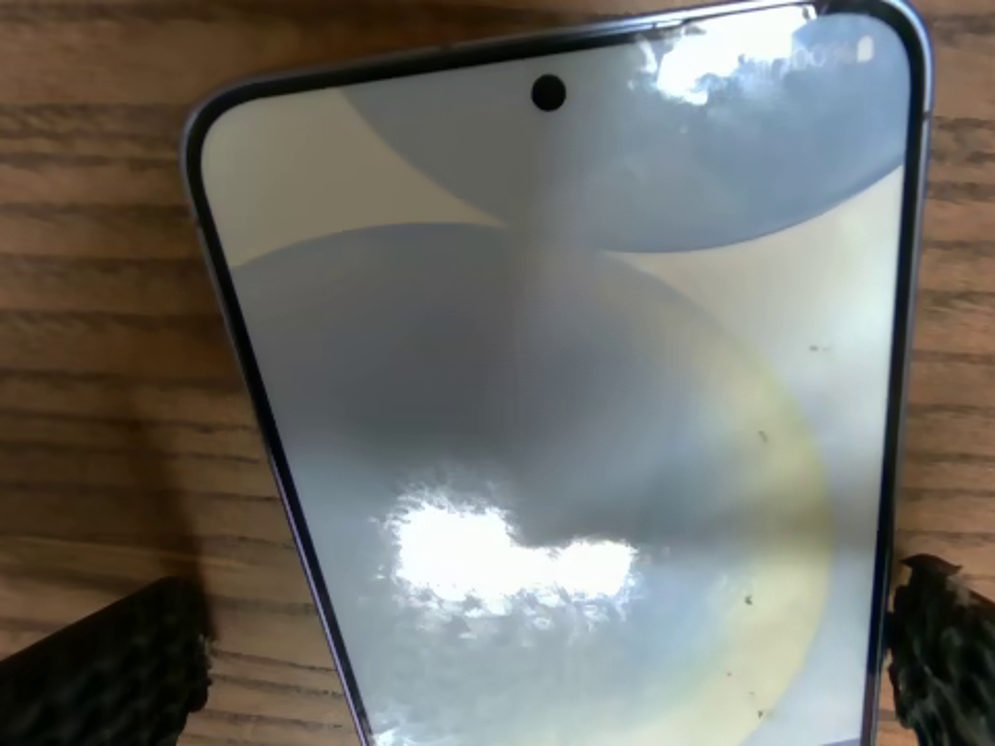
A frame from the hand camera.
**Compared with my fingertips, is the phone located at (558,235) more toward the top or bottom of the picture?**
top

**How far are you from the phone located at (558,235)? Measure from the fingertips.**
roughly 5.4 centimeters

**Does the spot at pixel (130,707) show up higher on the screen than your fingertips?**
no

